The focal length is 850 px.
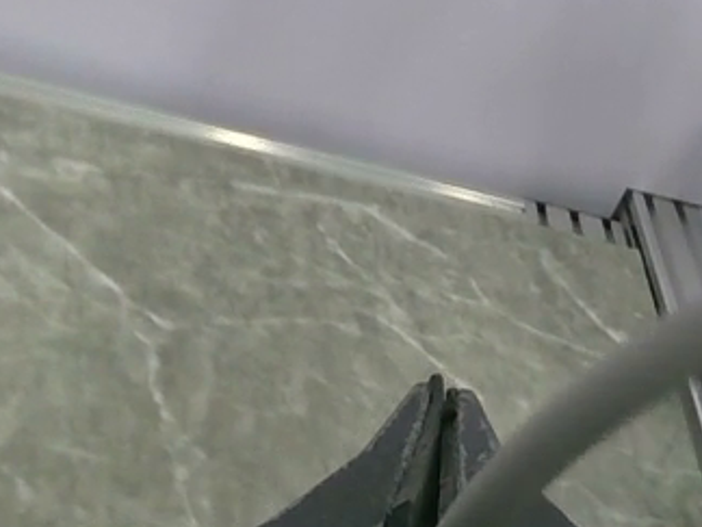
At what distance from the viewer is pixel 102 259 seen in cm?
51.3

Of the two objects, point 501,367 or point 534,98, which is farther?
point 534,98

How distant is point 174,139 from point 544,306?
0.282 metres

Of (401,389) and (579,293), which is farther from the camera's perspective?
(579,293)

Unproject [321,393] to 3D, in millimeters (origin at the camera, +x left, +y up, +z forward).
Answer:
(15, -71, 468)

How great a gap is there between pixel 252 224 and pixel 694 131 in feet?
1.205

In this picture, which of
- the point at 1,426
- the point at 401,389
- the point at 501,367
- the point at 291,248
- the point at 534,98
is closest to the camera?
the point at 1,426

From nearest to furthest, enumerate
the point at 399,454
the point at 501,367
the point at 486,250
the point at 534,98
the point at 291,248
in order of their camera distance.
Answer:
the point at 399,454 → the point at 501,367 → the point at 291,248 → the point at 486,250 → the point at 534,98

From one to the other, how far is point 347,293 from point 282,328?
2.15 inches

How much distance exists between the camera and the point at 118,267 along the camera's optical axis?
0.509 meters

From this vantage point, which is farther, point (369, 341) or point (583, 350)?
point (583, 350)

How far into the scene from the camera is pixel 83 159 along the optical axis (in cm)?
57.9

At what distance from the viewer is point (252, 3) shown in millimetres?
633

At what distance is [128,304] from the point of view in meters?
0.490

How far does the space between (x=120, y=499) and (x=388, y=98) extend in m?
0.387

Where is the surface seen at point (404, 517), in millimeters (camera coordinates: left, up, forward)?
(-6, -26, 87)

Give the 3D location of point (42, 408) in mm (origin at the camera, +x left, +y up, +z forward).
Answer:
(145, -70, 426)

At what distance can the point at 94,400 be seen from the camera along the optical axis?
0.435 meters

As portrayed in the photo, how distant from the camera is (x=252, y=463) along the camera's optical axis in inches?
16.78

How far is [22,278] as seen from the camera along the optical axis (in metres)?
0.488

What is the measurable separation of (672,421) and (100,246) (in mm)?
363

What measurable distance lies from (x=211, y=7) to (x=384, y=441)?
0.573 metres

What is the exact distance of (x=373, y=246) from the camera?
57.8cm
